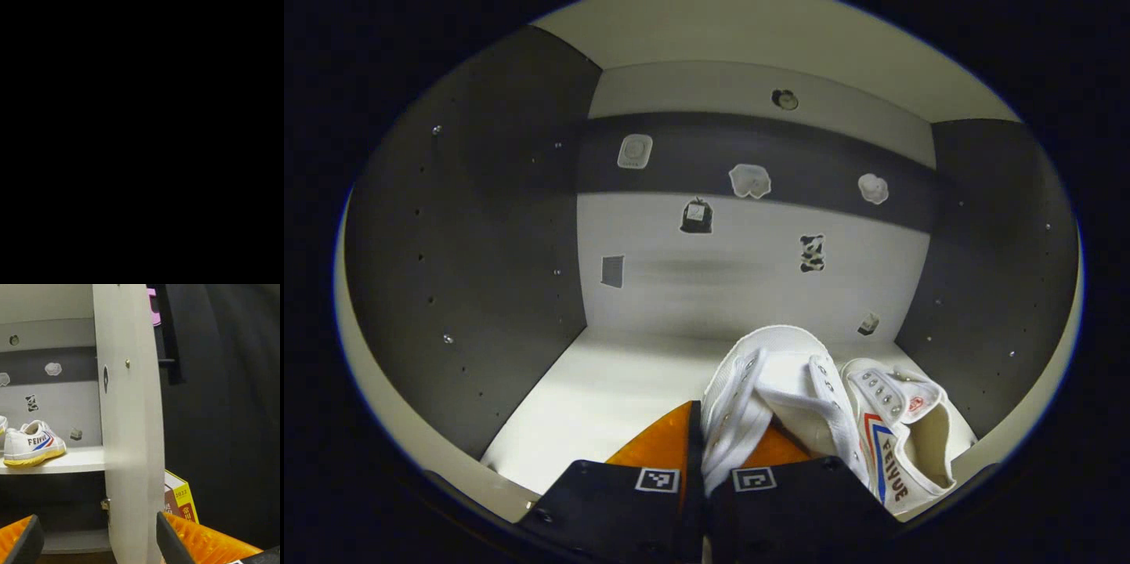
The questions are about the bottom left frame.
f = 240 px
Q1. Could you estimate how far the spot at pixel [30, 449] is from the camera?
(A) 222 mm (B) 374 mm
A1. B

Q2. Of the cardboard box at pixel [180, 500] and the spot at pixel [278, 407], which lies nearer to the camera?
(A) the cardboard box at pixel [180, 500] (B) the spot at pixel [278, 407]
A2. A

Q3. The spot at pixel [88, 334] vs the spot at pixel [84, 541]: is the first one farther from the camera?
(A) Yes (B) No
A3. A

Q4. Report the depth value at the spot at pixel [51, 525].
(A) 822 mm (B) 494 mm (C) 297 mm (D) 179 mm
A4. B

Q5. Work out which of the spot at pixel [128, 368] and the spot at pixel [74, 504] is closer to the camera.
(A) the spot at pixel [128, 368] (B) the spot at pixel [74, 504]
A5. A

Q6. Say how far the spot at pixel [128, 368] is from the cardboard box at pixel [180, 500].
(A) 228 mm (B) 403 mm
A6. B

